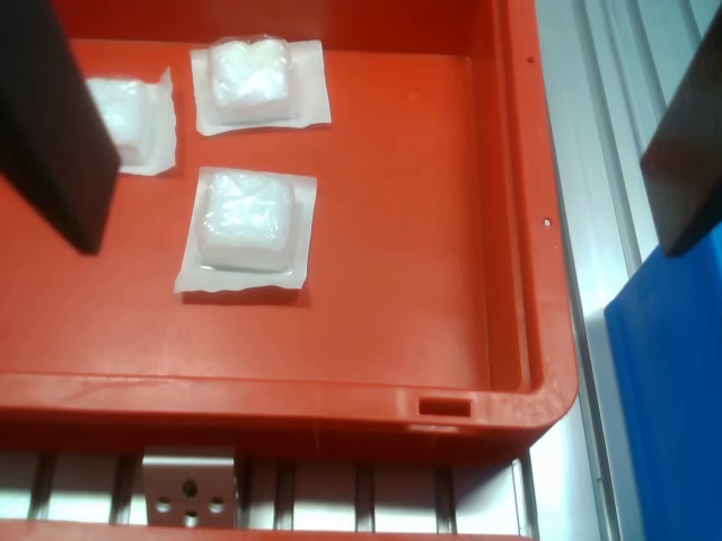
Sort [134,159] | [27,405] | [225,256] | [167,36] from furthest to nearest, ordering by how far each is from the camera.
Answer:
[167,36] → [134,159] → [225,256] → [27,405]

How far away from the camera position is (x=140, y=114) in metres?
0.42

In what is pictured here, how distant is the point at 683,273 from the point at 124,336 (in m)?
0.28

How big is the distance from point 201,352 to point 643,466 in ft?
0.76

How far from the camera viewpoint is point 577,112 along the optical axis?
1.509 feet

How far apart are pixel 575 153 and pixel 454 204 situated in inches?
3.60

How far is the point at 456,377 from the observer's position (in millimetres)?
368

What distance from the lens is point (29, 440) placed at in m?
0.33

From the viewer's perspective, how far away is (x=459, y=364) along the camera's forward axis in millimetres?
371

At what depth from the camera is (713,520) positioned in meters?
0.28

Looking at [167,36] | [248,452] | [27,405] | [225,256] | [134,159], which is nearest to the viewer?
[27,405]

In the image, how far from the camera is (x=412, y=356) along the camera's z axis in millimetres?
373

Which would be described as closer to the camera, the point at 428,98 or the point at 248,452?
the point at 248,452

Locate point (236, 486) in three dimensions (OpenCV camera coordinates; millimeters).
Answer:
(-57, 101, 313)

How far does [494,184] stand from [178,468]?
218 mm

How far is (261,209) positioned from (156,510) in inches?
6.35

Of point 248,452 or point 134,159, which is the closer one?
point 248,452

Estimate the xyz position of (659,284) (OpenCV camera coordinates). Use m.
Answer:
(0.137, 0.010, 0.320)

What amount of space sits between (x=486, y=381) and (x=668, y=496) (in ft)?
0.33

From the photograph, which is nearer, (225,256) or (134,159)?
(225,256)

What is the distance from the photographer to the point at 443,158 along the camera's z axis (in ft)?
1.43

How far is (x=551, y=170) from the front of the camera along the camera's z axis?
34.0 cm

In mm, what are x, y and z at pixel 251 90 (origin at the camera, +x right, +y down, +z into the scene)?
(-69, -107, 428)
